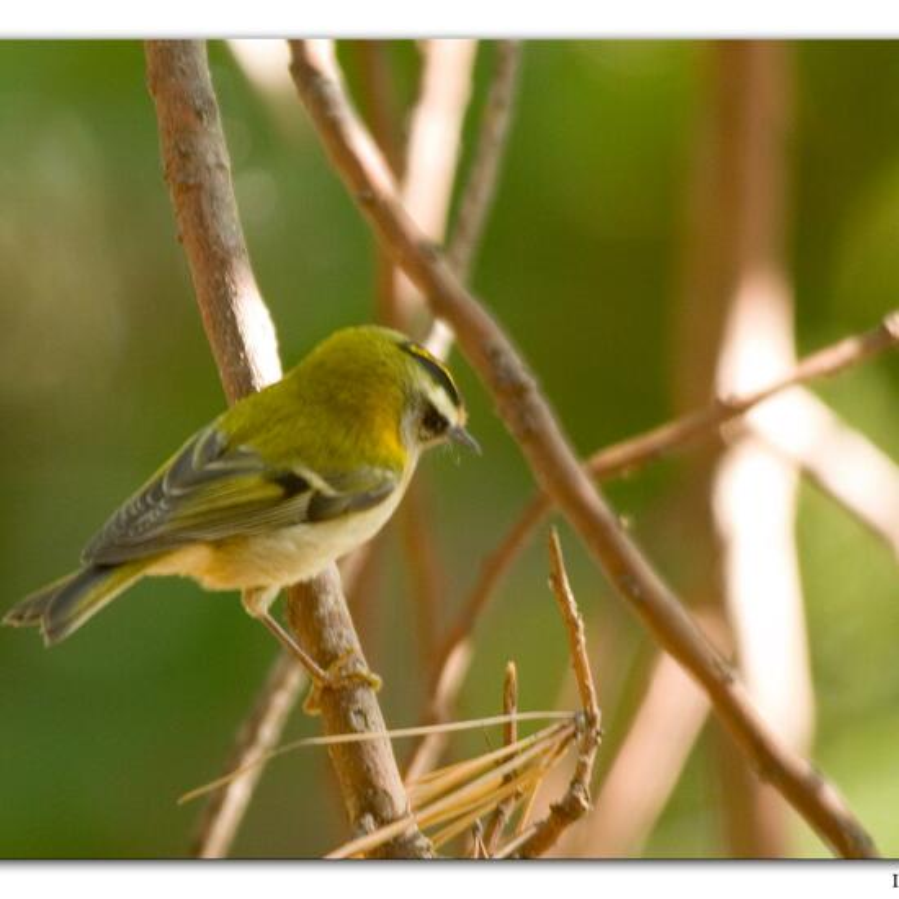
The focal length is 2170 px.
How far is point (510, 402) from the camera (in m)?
0.37
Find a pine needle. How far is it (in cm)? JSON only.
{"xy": [371, 737], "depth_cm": 36.4}
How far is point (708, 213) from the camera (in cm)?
51.6
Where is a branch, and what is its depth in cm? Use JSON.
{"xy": [259, 368], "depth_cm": 40.2}
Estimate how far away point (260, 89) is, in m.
0.51
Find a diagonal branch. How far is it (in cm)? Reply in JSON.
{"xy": [559, 453], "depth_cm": 37.1}
